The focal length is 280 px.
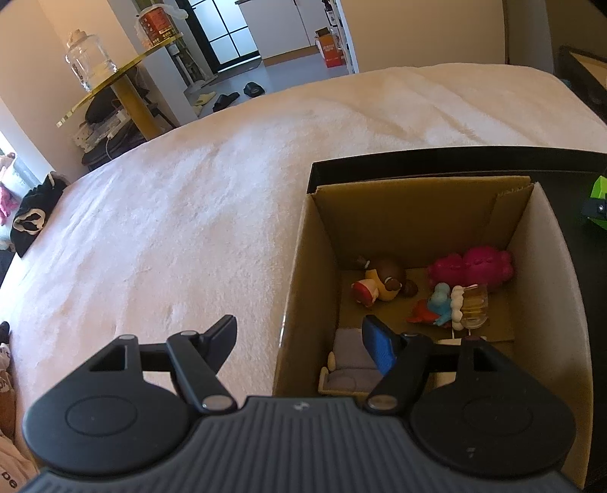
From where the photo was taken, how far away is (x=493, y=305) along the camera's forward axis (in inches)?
7.01

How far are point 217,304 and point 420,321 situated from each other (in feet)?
0.624

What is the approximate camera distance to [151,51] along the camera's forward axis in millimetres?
590

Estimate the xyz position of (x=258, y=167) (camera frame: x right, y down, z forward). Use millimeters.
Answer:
(-61, -126, 403)

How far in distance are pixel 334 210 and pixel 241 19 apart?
10.634 feet

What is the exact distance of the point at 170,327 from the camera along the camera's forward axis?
276 millimetres

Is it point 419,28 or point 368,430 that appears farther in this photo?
point 419,28

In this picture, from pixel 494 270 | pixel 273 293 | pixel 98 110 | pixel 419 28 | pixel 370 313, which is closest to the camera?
pixel 494 270

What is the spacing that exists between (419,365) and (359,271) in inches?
6.32

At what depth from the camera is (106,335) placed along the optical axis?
303 mm

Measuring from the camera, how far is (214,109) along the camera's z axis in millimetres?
1875

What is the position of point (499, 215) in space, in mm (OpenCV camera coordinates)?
(135, -25, 155)

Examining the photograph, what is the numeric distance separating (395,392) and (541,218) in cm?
14.6

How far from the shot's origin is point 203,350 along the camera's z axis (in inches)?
3.94

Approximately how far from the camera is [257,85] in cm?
181.0

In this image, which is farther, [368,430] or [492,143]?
[492,143]

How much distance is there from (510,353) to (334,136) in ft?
1.169

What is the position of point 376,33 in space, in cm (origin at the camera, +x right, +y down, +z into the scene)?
(38.9, -111.2, 107.7)

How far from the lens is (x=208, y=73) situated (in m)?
2.677

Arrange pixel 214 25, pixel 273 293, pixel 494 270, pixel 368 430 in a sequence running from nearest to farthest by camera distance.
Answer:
1. pixel 368 430
2. pixel 494 270
3. pixel 273 293
4. pixel 214 25

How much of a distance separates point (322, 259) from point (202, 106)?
2418 mm

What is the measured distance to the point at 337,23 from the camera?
124.3 cm
